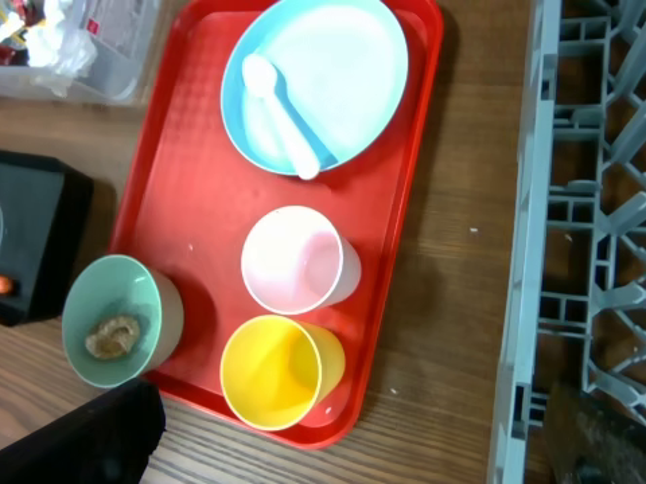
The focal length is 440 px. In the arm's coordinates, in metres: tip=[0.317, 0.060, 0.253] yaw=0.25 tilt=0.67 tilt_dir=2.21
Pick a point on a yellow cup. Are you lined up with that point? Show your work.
Yellow cup: at (281, 358)
Spot straight below the gripper: (446, 343)
Gap right in the image ≈ -0.133 m
Gap up in the image ≈ -0.013 m
Image right, in the arm's axes = (cos(yaw), sin(yaw)) = (cos(0.25), sin(0.25)) = (0.969, 0.247)
Image up, in the arm's axes = (-sin(yaw), cos(yaw)) = (-0.247, 0.969)
Move = gap right × image right + gap up × image up = -0.133 × (0.969, 0.247) + (-0.013) × (-0.247, 0.969) = (-0.126, -0.045) m
New position = tip + move = (0.317, 0.060) + (-0.126, -0.045) = (0.191, 0.015) m
Distance to move = √((-0.126)² + (-0.045)²) = 0.134 m
Lined up (within 0.02 m)? 0.134 ≥ 0.02, so no
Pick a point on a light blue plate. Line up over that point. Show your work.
Light blue plate: at (333, 41)
Spot straight below the gripper: (446, 343)
Gap right in the image ≈ -0.095 m
Gap up in the image ≈ 0.280 m
Image right, in the arm's axes = (cos(yaw), sin(yaw)) = (cos(0.25), sin(0.25)) = (0.969, 0.247)
Image up, in the arm's axes = (-sin(yaw), cos(yaw)) = (-0.247, 0.969)
Move = gap right × image right + gap up × image up = -0.095 × (0.969, 0.247) + 0.280 × (-0.247, 0.969) = (-0.161, 0.248) m
New position = tip + move = (0.317, 0.060) + (-0.161, 0.248) = (0.156, 0.308) m
Distance to move = √((-0.161)² + 0.248²) = 0.296 m
Already lined up (within 0.02 m)? 0.296 ≥ 0.02, so no
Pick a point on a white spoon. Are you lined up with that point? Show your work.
White spoon: at (259, 69)
Spot straight below the gripper: (446, 343)
Gap right in the image ≈ -0.168 m
Gap up in the image ≈ 0.259 m
Image right, in the arm's axes = (cos(yaw), sin(yaw)) = (cos(0.25), sin(0.25)) = (0.969, 0.247)
Image up, in the arm's axes = (-sin(yaw), cos(yaw)) = (-0.247, 0.969)
Move = gap right × image right + gap up × image up = -0.168 × (0.969, 0.247) + 0.259 × (-0.247, 0.969) = (-0.227, 0.209) m
New position = tip + move = (0.317, 0.060) + (-0.227, 0.209) = (0.090, 0.269) m
Distance to move = √((-0.227)² + 0.209²) = 0.309 m
Lined up (within 0.02 m)? 0.309 ≥ 0.02, so no
